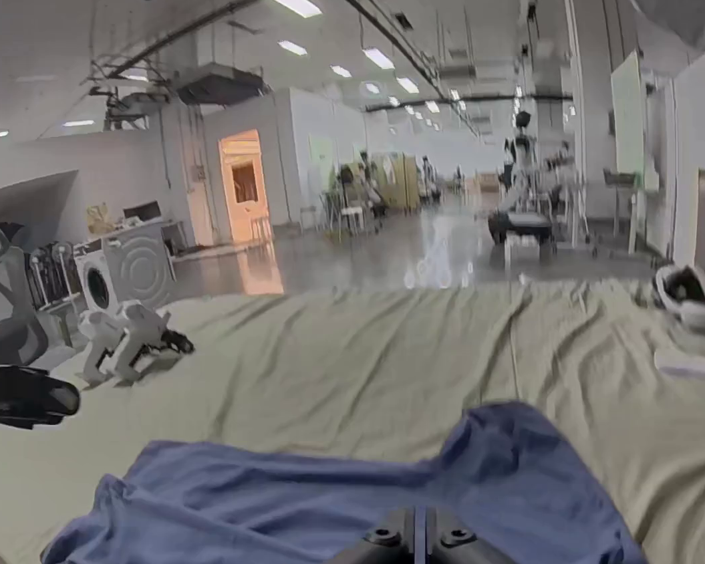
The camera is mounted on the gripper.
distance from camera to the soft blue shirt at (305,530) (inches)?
13.4 in.
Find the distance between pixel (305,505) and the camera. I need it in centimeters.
37.7 cm.
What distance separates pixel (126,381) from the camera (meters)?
0.810 m.
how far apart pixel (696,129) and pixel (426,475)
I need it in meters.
3.148 m.
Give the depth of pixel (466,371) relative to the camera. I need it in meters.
0.611 m.
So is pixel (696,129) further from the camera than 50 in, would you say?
Yes.
